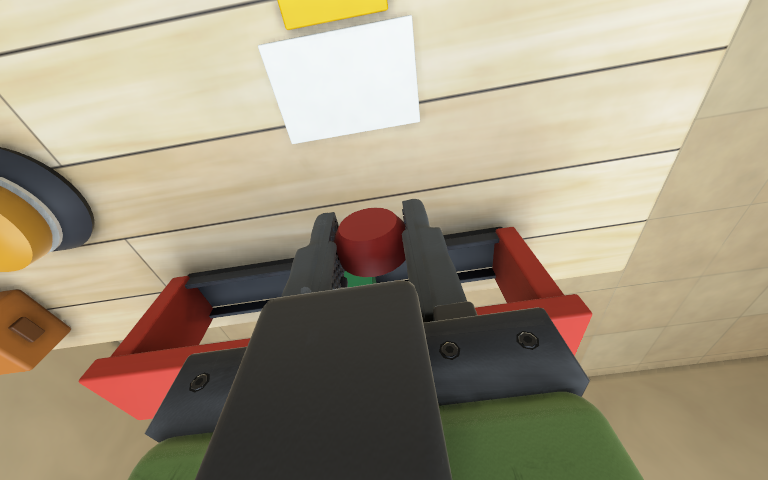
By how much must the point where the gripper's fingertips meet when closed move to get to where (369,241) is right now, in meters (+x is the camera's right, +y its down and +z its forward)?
(0.000, 0.008, -0.034)

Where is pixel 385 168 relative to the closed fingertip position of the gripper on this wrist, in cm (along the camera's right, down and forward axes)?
(0.8, -7.6, 17.3)

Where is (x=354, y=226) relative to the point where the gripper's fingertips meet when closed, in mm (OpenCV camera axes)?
(-8, 1, -24)

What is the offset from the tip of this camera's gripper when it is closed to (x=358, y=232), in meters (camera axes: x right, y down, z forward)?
(-0.005, 0.004, -0.028)

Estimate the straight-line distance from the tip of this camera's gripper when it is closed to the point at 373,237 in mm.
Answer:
34

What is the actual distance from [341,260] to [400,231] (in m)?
0.031

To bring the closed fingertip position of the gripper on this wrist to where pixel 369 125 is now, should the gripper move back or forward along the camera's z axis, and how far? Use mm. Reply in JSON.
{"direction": "forward", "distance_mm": 141}

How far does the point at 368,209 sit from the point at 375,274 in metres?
0.035

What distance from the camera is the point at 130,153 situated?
309mm

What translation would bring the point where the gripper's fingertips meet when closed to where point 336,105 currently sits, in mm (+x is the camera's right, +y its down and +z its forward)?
(-42, -128, 128)

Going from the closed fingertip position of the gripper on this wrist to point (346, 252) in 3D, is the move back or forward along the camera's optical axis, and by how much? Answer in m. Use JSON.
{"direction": "back", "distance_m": 0.030}

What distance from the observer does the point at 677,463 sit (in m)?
1.710

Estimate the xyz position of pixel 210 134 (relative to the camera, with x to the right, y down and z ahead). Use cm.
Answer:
(-18.3, -11.1, 30.1)

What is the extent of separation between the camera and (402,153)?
32.1cm

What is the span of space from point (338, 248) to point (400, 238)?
2.9 cm

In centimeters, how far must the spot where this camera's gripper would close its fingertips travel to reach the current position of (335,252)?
3.7

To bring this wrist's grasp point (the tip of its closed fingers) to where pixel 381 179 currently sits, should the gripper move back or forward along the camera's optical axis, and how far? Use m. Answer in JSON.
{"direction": "forward", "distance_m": 0.181}

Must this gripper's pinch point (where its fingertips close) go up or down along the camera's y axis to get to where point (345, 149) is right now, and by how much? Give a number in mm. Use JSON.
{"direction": "up", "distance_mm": 94}

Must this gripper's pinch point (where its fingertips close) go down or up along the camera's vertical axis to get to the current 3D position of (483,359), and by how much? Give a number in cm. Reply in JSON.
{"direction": "down", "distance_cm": 3.3}

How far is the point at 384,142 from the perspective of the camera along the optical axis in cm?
31.3
